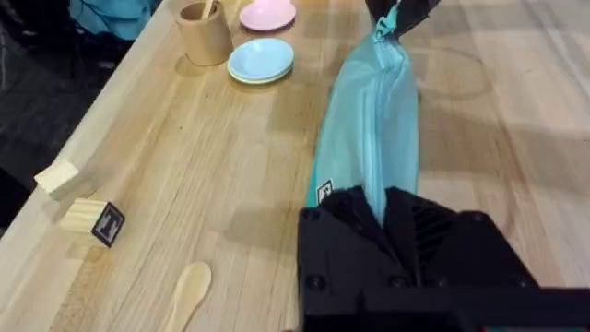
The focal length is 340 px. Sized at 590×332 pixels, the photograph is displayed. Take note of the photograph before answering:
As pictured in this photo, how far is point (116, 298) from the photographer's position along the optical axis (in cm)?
25.3

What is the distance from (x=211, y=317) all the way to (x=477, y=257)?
7.50 inches

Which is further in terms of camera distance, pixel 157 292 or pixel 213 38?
pixel 213 38

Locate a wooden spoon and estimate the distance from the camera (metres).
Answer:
(189, 290), 0.250 metres

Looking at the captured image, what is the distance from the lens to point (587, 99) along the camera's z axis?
34.0 centimetres

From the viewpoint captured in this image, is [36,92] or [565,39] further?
[36,92]

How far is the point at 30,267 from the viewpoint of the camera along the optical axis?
0.901 feet

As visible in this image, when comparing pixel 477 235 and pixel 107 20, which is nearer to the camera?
pixel 477 235

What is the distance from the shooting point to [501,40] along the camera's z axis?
16.10 inches

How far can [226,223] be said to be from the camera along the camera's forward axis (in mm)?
285

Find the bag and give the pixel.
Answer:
(370,120)

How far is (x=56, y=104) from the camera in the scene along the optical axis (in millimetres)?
1776

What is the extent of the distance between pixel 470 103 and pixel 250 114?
0.23 metres

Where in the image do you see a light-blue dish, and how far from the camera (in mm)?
[261,60], 407 mm

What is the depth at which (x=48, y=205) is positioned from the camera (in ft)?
1.02

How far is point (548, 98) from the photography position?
1.131ft

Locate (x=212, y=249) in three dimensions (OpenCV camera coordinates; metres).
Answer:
(-0.065, 0.065, 0.271)

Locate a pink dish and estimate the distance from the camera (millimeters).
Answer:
(268, 14), 476 millimeters

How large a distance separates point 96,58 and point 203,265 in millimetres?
2133

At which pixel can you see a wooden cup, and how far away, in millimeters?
[205,34], 391 millimeters

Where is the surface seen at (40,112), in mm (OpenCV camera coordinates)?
(-1315, -294, 1748)

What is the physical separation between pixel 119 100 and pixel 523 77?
1.505ft
